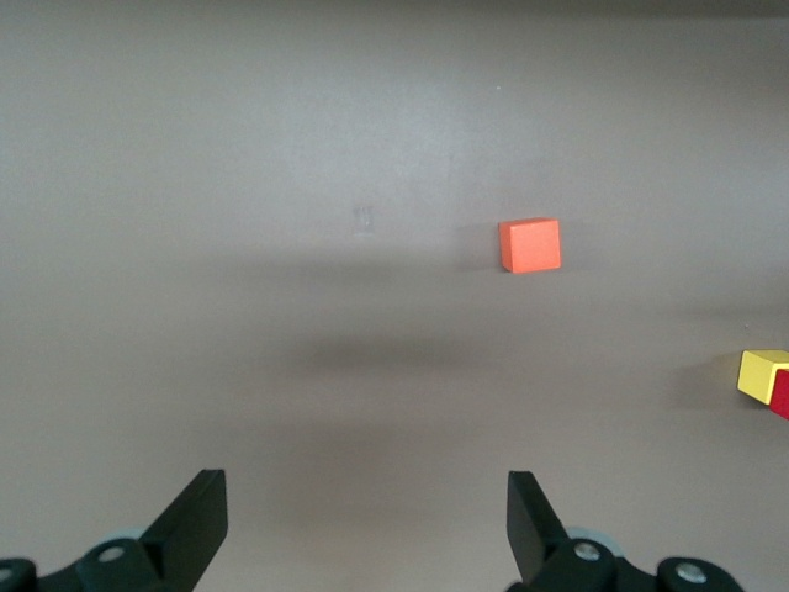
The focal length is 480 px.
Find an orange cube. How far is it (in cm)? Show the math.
Location: (530, 241)
Opposite edges: (528, 218), (533, 270)
Apparent span = sqrt((533 - 528)^2 + (270 - 218)^2) = 52 px
True span: about 5.3 cm
Distance from the camera = focal length * true span / apparent span = 480 * 5.3 / 52 = 48.9 cm
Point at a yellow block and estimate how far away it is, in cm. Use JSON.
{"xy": [760, 364], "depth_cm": 54.5}
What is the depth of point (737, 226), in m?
0.54
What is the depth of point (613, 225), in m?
0.53
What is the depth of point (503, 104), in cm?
50.4
